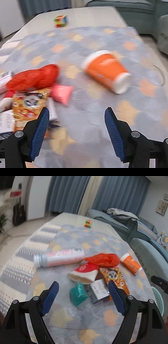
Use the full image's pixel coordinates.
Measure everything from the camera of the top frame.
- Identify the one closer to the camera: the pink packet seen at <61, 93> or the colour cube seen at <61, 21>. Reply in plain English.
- Between the pink packet seen at <61, 93> and the colour cube seen at <61, 21>, the one more in the foreground is the pink packet.
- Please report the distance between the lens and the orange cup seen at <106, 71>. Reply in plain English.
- Seen from the camera, the orange cup seen at <106, 71> lies at a depth of 27.4 cm.
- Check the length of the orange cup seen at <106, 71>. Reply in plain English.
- Based on the photo, the length of the orange cup seen at <106, 71> is estimated at 13.2 cm.
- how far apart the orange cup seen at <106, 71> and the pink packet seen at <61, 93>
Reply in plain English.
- The straight-line distance between the orange cup seen at <106, 71> and the pink packet seen at <61, 93> is 11.4 cm.
